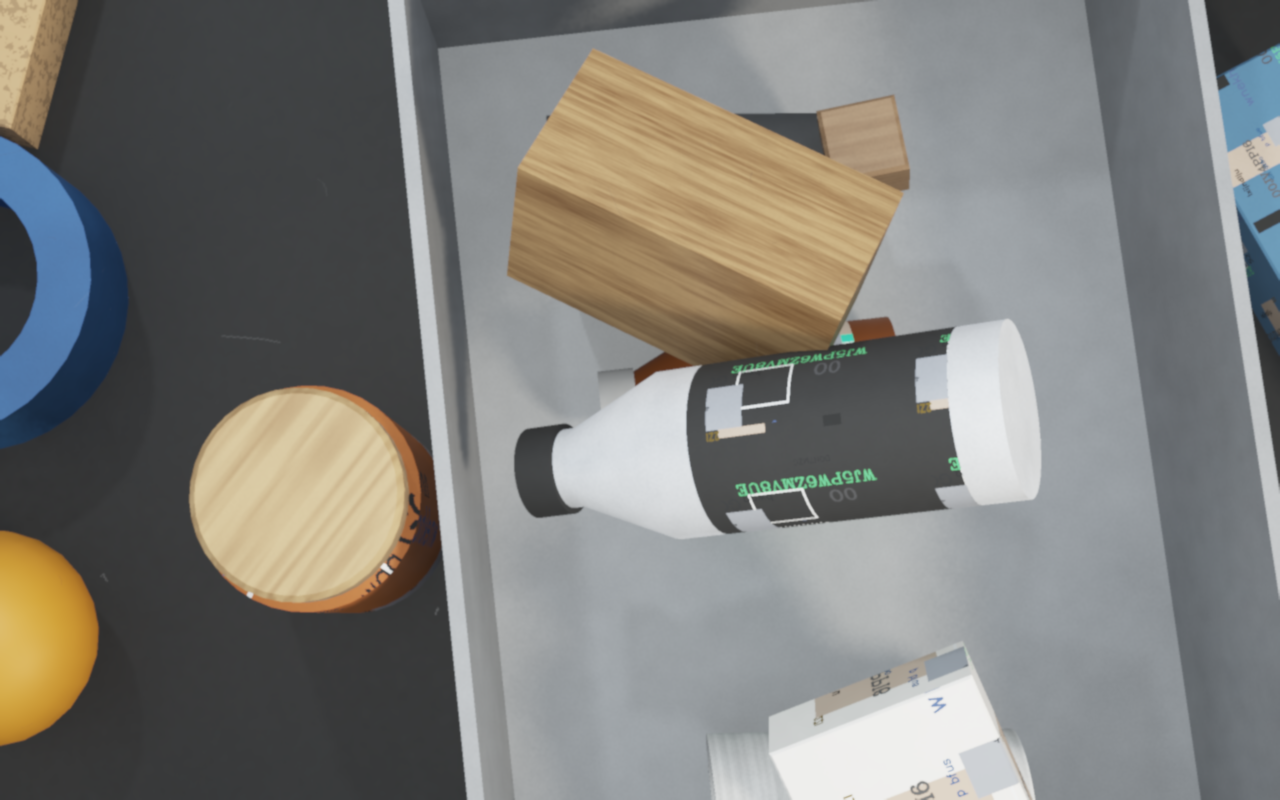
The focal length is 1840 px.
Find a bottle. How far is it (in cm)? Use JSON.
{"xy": [801, 438], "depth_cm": 54.8}
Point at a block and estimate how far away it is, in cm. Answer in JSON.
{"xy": [691, 221], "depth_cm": 55.5}
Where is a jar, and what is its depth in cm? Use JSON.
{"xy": [317, 503], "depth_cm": 56.9}
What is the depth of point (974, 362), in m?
0.532
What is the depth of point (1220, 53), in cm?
71.2
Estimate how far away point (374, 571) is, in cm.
57.5
